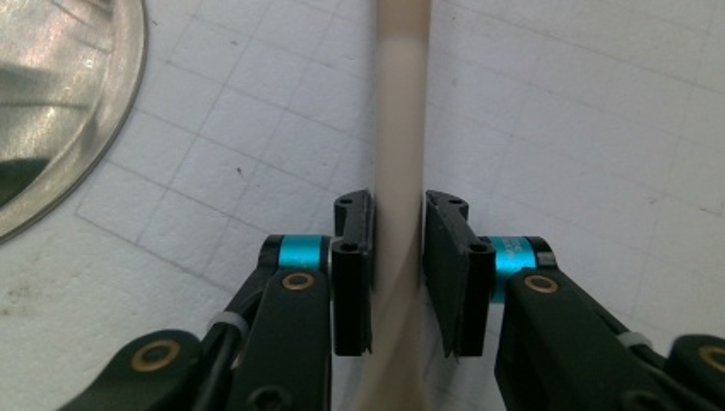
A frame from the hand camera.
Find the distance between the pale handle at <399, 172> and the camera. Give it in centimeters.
Around 9.1 cm.
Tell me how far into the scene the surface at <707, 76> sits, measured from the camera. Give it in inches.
Around 4.7 in.
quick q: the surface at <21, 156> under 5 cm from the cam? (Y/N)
N.
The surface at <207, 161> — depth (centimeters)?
Around 12.0 cm.
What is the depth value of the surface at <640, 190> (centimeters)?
Around 11.2 cm.
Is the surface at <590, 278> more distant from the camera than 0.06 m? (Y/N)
Y.
